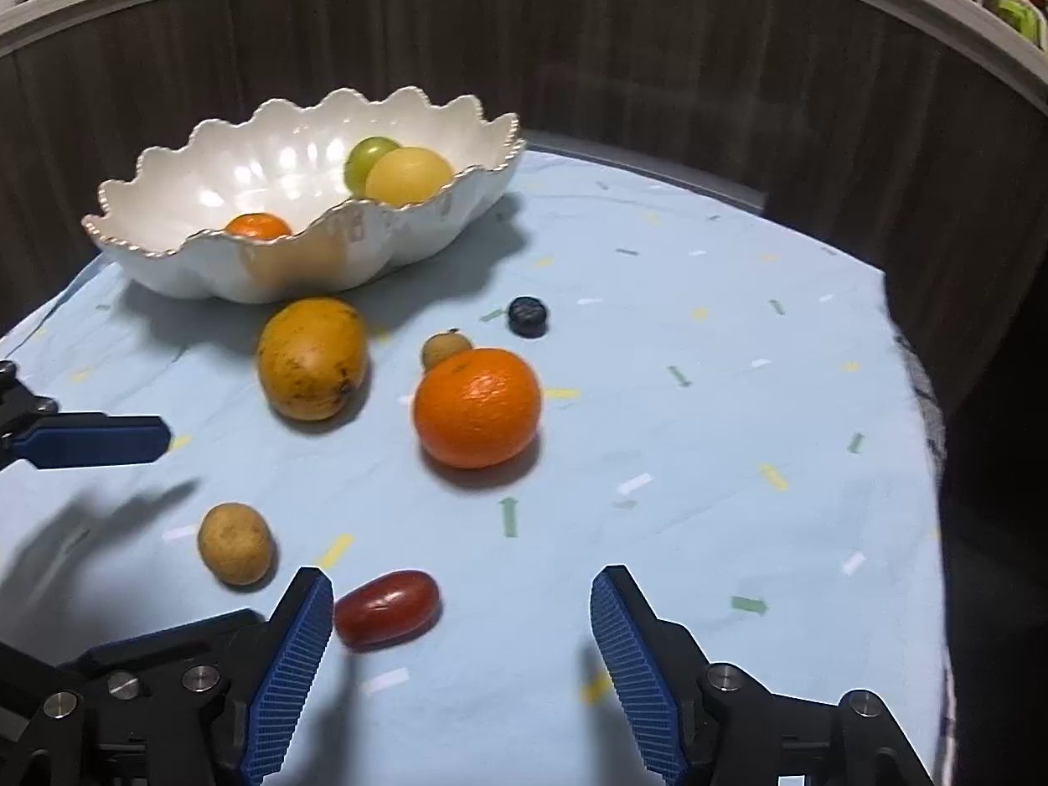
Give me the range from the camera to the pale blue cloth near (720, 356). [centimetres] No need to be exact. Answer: 23
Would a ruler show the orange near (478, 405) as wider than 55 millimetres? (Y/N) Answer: N.
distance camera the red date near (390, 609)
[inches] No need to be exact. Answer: 6
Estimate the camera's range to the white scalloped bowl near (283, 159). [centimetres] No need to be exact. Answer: 37
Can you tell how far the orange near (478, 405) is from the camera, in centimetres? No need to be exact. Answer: 17
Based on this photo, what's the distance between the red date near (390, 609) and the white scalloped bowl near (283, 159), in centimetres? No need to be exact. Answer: 39
